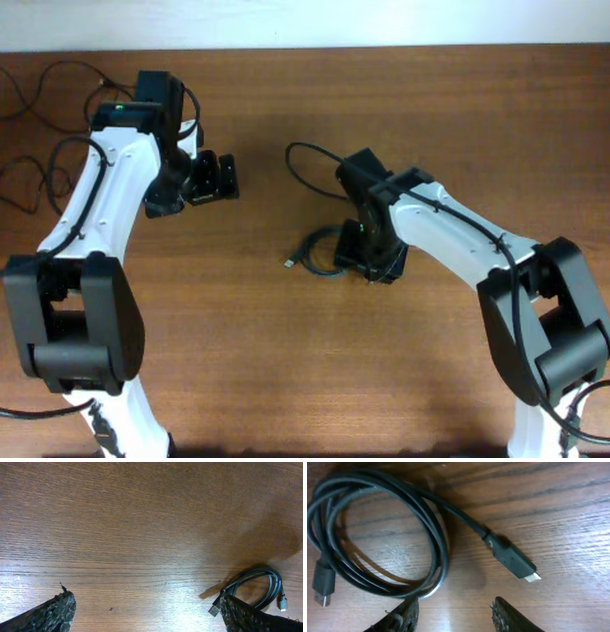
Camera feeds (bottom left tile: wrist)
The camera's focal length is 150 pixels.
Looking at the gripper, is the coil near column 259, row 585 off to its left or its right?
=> right
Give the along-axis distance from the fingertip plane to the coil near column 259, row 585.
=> 121 mm
